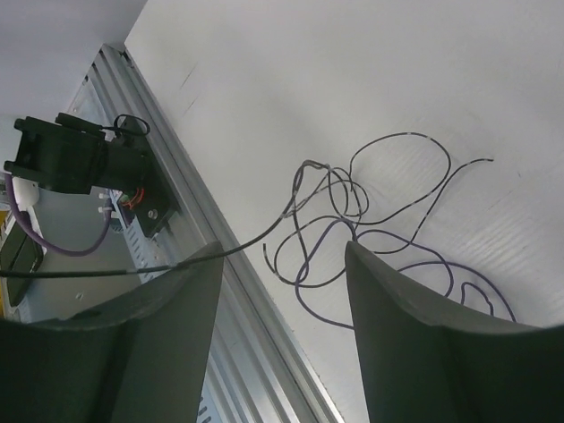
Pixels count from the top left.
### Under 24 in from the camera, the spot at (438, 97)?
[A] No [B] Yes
B

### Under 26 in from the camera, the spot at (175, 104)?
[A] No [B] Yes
B

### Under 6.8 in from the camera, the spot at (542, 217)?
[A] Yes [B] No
B

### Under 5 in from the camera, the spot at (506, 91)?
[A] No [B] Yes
A

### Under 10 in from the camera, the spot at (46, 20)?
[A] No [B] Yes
A

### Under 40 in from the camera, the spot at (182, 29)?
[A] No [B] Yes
B

